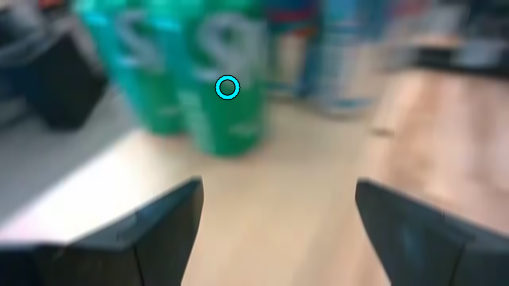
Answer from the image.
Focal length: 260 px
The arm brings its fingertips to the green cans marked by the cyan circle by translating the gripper 1 inch left, 1 inch up and 3 inches forward.
